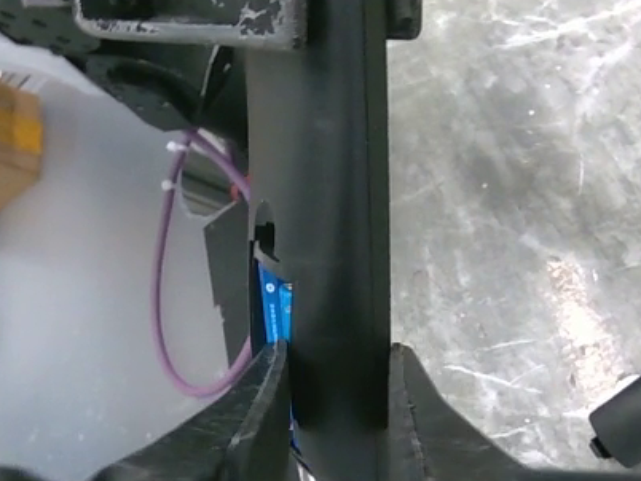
Prompt: Depth reading at point 377,43? I need it in cm.
Response: About 11.5 cm from the camera.

Prompt: Tell me the distance between the camera and point 75,384. I need it in cm.
Response: Point 75,384 sits about 53.5 cm away.

Prompt: What's nearer the camera in this picture, point 61,168 or point 32,445?
Response: Point 32,445 is the nearer one.

Prompt: In the actual world, point 32,445 is how far from point 107,58? I need it in cm.
Response: It's about 38.4 cm.

Prompt: depth from camera for point 426,394
I need it in cm.
Response: Roughly 10.7 cm.

Prompt: What depth would a depth sensor at the camera report for point 265,244? I need it in cm.
Response: Its depth is about 14.5 cm.

Prompt: Depth of point 107,58 from the viewer? I need it in cm.
Response: I'd estimate 32.7 cm.

